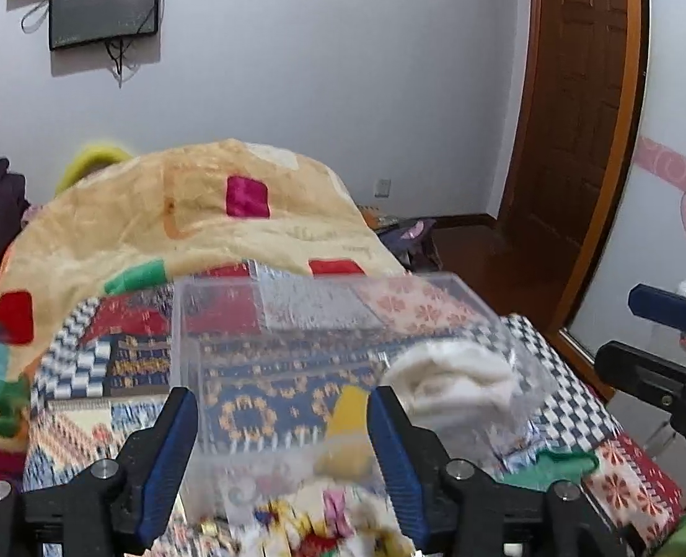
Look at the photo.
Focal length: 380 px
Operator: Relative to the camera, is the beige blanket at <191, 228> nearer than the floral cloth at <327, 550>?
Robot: no
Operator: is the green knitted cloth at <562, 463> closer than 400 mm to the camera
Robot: yes
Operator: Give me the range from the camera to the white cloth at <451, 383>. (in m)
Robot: 0.235 m
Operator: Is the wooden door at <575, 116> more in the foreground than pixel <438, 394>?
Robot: no
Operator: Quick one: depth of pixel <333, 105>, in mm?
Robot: 1530 mm
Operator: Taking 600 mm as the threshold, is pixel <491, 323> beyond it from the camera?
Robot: no
